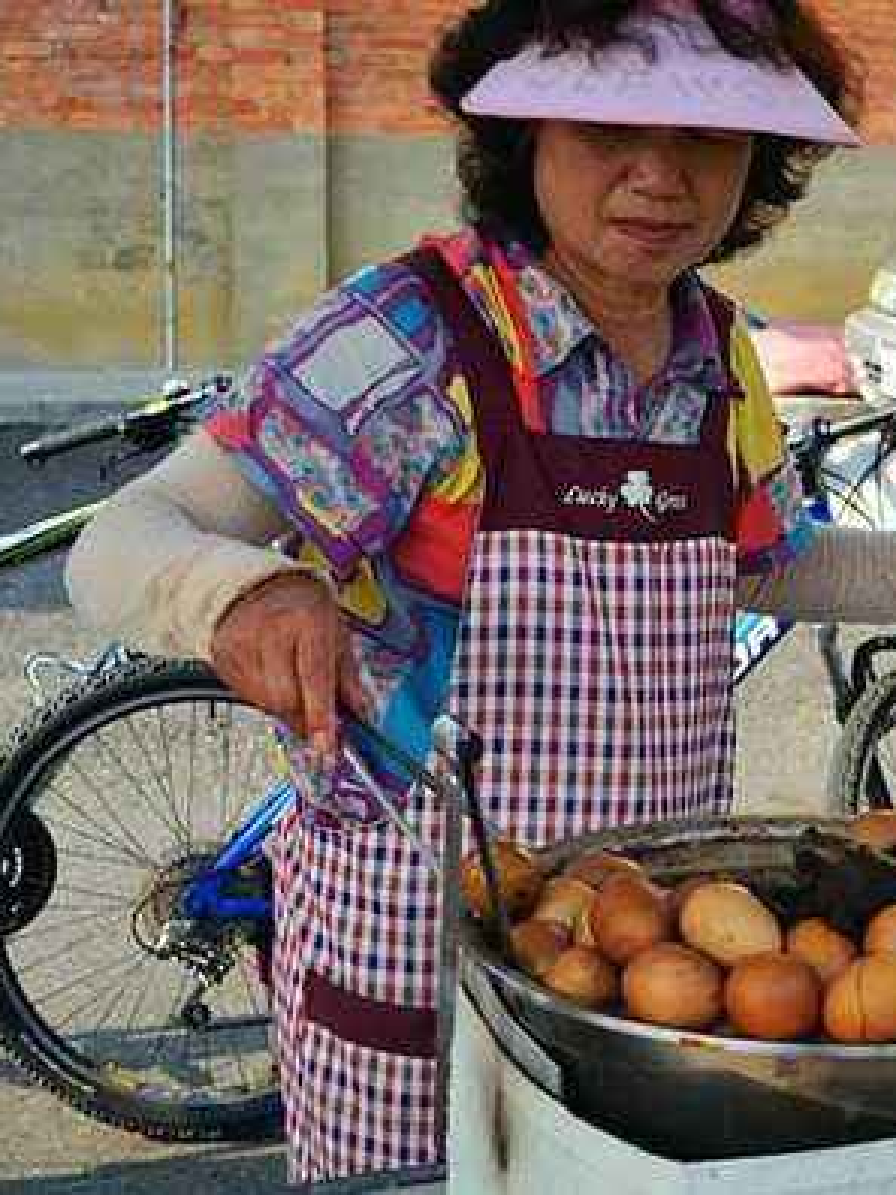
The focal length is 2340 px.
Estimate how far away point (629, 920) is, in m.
1.63
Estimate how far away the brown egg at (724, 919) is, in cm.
161.4
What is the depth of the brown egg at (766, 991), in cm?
151.6
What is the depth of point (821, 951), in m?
1.59
